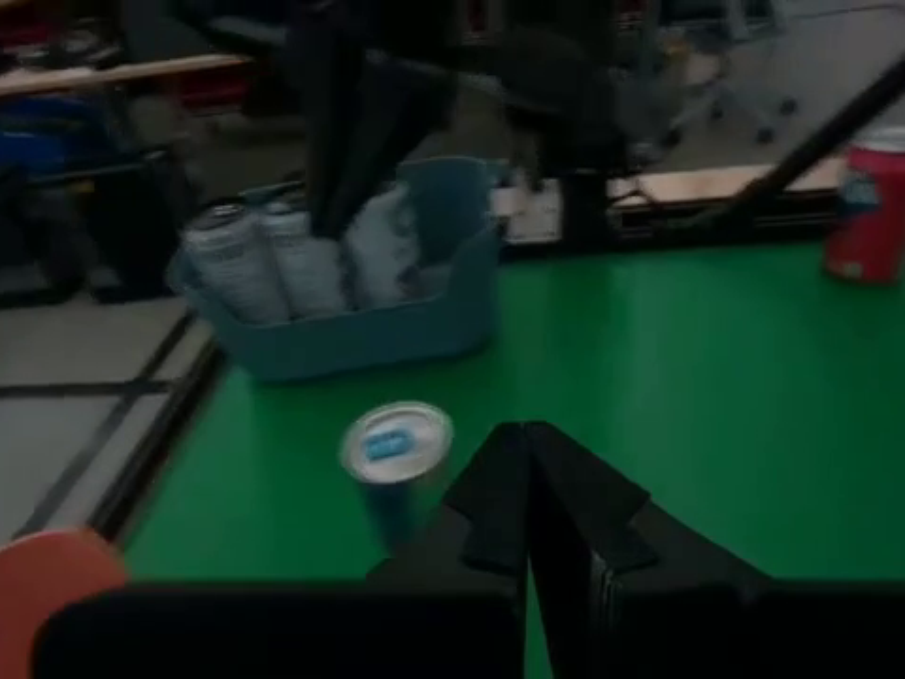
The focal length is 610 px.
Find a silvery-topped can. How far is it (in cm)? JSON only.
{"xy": [227, 251], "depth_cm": 47.3}
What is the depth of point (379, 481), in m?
0.276
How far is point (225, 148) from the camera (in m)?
3.674
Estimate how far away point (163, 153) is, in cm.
225.4
